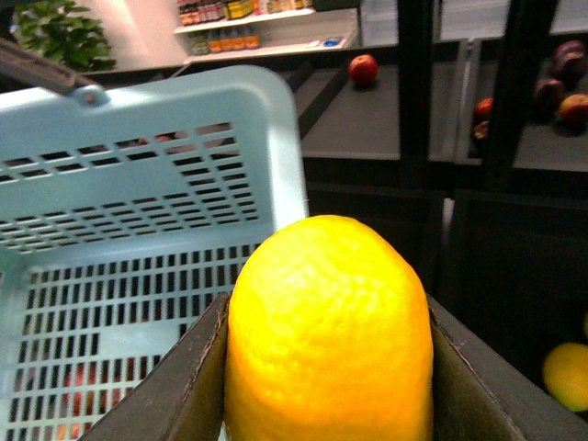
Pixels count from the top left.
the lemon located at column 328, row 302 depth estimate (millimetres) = 72
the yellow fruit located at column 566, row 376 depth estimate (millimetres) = 466
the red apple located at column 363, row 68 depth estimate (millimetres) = 1253
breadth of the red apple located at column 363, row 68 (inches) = 4.1
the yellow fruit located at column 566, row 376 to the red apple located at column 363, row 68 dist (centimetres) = 108.2
